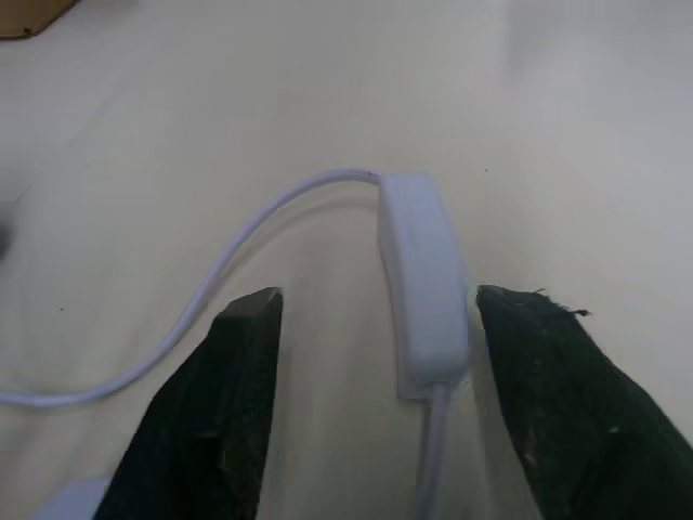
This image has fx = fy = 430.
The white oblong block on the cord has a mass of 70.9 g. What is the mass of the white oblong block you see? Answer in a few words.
70.9 g

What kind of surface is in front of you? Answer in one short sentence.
It is a pale, mostly smooth, flat surface.

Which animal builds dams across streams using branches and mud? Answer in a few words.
The beaver

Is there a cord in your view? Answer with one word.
Yes

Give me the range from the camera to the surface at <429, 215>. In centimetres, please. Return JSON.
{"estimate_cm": 10.6}

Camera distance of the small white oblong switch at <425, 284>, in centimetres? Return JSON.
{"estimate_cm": 9.5}

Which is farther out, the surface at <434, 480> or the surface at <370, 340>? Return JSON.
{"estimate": "surface at <370, 340>"}

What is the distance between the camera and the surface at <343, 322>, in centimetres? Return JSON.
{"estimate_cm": 12.2}

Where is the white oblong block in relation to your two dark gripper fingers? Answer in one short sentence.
The white block is between the two dark gripper fingers.

